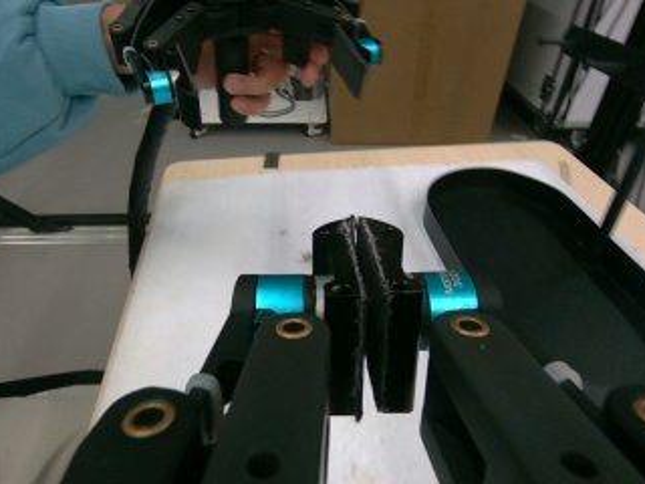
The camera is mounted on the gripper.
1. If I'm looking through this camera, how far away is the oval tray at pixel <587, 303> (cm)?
39.5
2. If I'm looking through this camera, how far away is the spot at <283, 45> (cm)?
29.0
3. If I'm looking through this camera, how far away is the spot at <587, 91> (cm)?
169.9
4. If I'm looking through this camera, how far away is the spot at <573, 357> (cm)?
34.9
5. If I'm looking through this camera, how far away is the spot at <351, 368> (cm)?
8.4
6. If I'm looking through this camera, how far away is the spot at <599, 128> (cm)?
138.6
